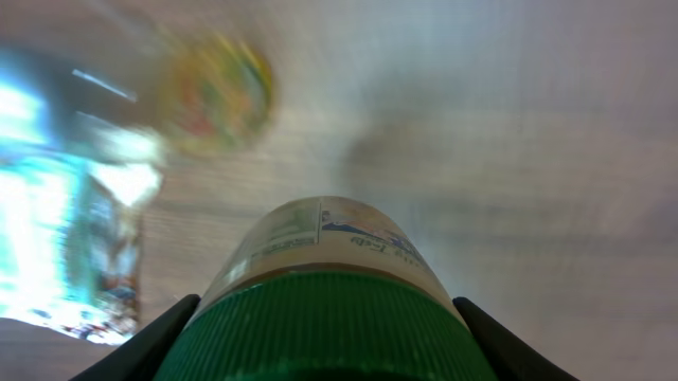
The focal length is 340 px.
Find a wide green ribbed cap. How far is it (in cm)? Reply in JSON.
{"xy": [316, 324], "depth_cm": 5.9}
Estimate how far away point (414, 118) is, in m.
0.23
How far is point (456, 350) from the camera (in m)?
0.06
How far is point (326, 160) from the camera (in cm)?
24.4
